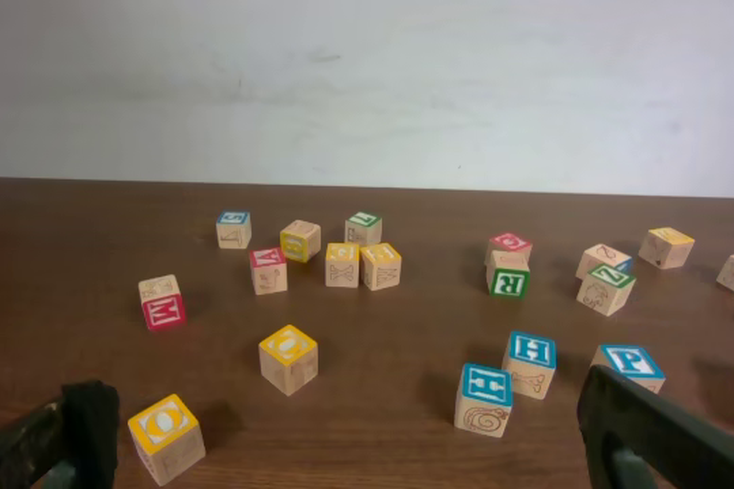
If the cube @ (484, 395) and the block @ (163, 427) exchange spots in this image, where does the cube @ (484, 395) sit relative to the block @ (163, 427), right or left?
left
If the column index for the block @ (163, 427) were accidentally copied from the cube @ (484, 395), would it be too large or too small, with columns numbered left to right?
too large
